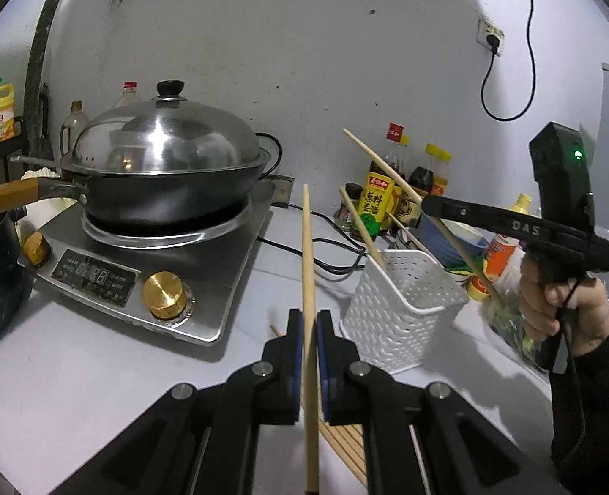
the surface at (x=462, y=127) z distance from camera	534 mm
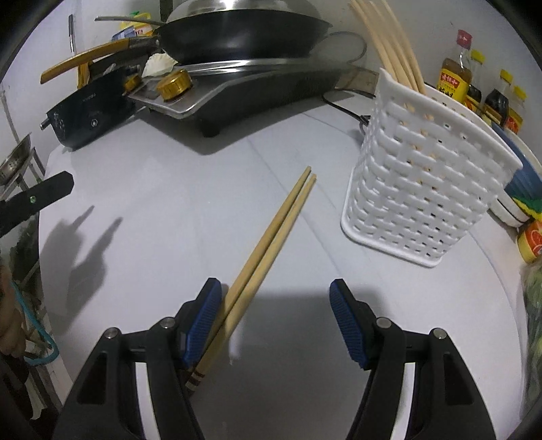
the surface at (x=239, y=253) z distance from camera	146 mm
